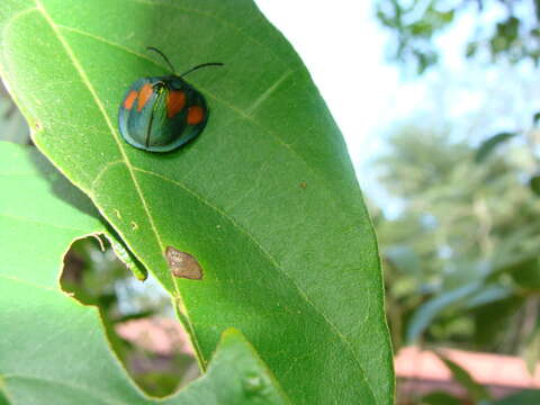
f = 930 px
the green metallic beetle shell at x=158, y=118 depth: 134 mm
camera depth of the point at x=231, y=174: 121 mm
the point at x=244, y=287 depth estimate: 117 mm
distance between the green metallic beetle shell at x=158, y=118 and the point at x=329, y=340: 42 mm
sensor-to-point at x=232, y=89 distance: 125 mm
camera depth of the point at x=329, y=340: 115 mm
